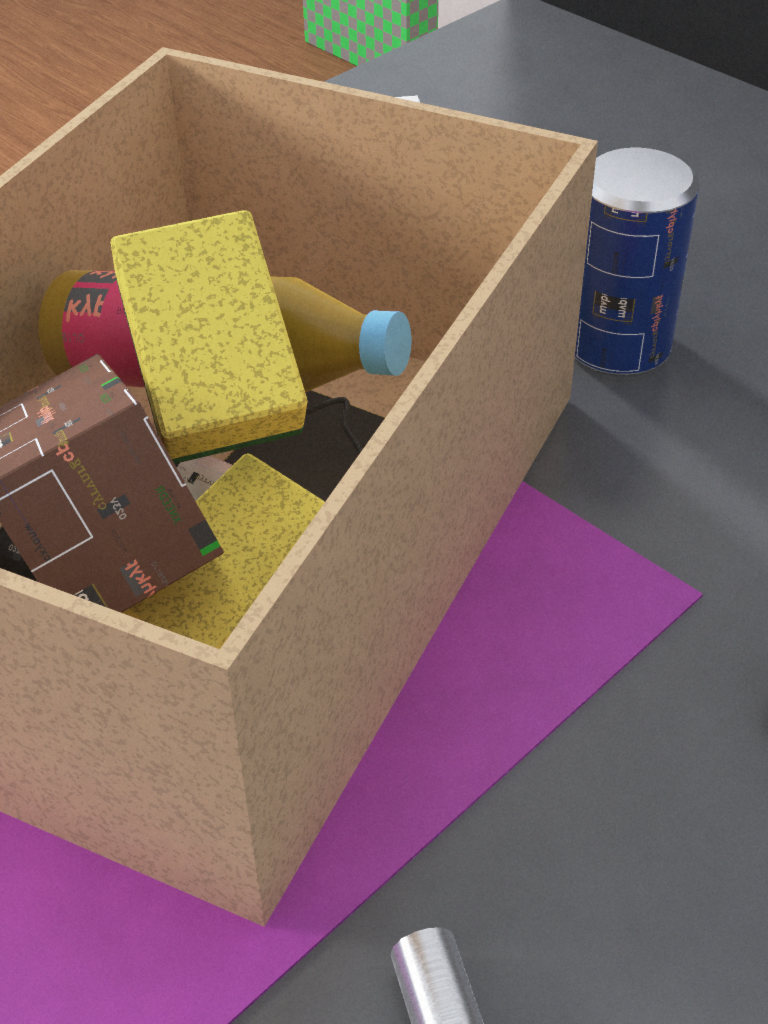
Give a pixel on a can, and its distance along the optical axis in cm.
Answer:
[635, 260], 77.4 cm

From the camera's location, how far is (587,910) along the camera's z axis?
1.907 feet

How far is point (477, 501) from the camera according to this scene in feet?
2.269

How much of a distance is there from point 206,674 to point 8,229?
327 mm

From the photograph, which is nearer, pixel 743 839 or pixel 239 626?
pixel 239 626

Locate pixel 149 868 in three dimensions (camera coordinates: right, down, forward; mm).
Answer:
(-100, 153, 587)

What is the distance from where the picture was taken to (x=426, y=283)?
0.802 meters

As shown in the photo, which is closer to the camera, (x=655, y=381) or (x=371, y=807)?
(x=371, y=807)

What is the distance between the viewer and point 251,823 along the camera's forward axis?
523 mm

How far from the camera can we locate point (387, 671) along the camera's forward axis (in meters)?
0.632

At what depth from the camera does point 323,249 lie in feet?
2.686

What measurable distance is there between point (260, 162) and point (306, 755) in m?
0.386

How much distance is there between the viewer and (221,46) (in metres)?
2.738

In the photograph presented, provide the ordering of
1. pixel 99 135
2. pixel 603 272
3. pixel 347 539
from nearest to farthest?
pixel 347 539 → pixel 99 135 → pixel 603 272

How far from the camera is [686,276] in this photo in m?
0.912

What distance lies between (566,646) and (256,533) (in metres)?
0.176

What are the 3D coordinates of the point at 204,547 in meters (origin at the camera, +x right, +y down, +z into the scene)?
(-0.072, 0.014, 0.551)

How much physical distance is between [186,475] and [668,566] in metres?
0.256

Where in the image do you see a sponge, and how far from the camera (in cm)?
[209, 336], 59.2 cm
